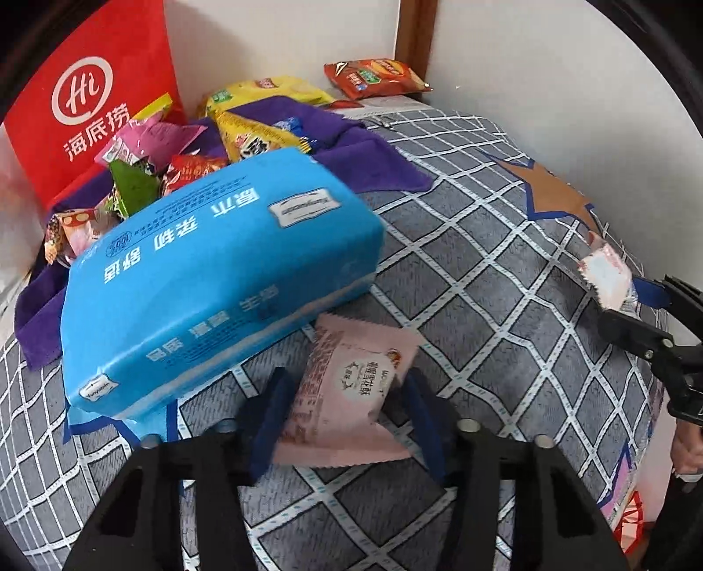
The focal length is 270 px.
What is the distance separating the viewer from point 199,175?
16.6cm

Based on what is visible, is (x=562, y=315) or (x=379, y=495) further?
(x=562, y=315)

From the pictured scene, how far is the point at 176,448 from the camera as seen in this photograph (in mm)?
64

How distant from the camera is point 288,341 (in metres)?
0.133

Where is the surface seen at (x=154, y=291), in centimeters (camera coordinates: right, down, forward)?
(-7.0, -0.5, 8.0)

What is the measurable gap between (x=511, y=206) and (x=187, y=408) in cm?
28.2

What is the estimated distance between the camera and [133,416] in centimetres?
9.5

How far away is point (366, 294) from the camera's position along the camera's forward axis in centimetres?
14.8

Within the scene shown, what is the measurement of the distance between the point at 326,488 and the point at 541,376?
12.6 cm

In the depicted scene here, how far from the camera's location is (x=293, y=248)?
3.63 inches

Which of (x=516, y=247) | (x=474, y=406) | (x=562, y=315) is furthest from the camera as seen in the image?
(x=516, y=247)

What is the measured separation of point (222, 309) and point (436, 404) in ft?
0.266

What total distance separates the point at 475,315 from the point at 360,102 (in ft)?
1.281

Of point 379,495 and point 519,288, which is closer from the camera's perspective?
point 379,495

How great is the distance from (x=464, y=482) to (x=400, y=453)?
0.047 metres

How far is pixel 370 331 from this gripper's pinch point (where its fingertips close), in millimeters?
25

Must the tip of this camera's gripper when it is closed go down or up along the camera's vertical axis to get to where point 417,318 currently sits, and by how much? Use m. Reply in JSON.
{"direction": "up", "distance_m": 0.028}

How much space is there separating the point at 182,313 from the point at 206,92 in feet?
1.390

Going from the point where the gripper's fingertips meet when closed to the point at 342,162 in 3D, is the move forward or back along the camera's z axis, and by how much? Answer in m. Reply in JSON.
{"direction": "forward", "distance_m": 0.040}

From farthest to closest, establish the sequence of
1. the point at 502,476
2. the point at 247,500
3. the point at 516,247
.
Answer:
the point at 516,247 → the point at 247,500 → the point at 502,476

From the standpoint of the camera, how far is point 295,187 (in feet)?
0.349

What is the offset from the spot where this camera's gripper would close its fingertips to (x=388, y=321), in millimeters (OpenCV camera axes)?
(22, -26, 10)

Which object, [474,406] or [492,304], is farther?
[492,304]

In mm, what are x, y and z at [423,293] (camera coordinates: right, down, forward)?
(44, -7, 151)

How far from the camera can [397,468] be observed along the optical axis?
9.9 centimetres

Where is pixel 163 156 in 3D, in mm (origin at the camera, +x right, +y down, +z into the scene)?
(-182, -148, 192)

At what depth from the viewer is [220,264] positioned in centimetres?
8.7
